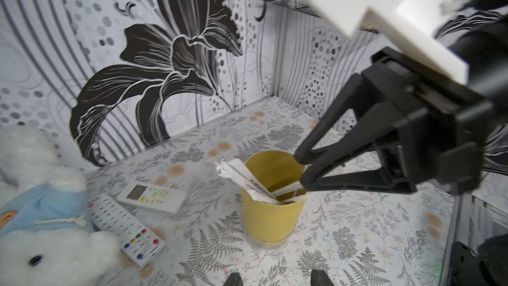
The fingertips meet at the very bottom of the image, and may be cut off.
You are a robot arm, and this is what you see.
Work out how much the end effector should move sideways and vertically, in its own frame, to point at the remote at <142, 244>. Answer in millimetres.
left: 238, then down: 177
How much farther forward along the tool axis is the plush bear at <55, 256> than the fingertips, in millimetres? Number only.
116
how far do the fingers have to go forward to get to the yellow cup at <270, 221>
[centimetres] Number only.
16.7
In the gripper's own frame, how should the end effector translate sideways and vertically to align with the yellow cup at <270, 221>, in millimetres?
left: 7, then down: 109
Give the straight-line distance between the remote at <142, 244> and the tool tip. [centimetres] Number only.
35.1
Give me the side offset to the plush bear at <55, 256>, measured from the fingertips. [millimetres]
left: 290
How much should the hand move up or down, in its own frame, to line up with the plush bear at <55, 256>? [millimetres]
down: 120
